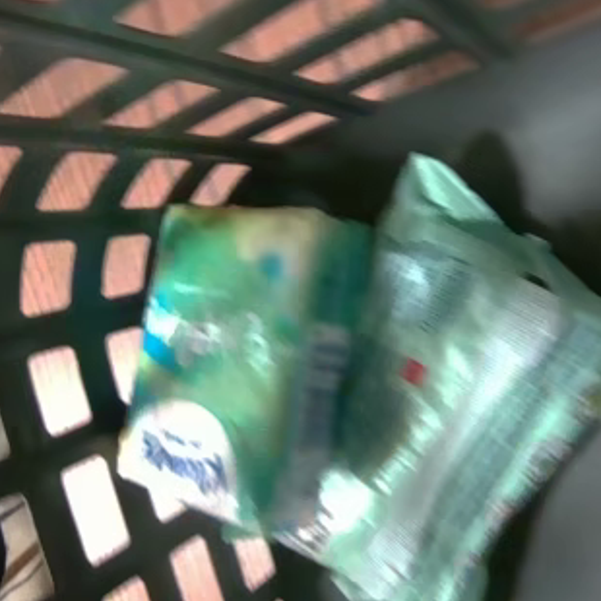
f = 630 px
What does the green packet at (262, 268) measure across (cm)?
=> The green packet at (262, 268) is approximately 5cm in width.
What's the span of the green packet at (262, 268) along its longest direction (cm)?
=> The physical length of the green packet at (262, 268) comes to roughly 7cm.
